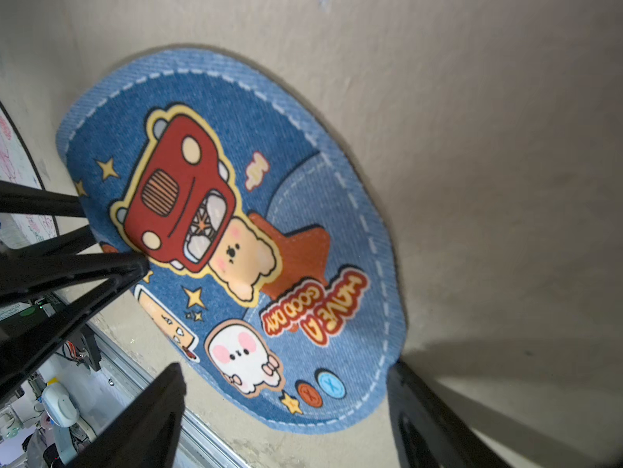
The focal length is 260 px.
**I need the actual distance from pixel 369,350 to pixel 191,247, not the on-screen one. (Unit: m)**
0.085 meters

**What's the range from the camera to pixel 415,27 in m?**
0.055 meters

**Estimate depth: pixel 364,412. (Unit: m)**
0.108 meters

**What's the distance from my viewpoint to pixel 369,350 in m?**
0.094 meters

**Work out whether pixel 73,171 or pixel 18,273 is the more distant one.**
pixel 73,171

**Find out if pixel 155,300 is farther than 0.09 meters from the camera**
yes

